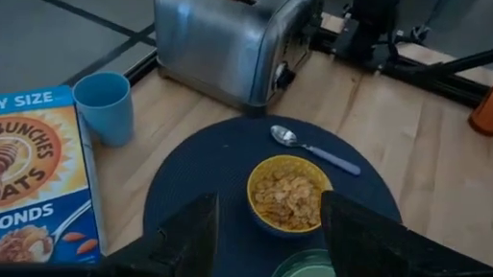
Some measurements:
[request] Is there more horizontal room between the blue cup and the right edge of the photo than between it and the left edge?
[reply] yes
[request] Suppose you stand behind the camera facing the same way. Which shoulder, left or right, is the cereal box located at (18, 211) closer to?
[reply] left
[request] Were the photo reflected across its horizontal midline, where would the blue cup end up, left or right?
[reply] left
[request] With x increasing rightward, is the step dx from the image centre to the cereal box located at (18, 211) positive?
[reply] no
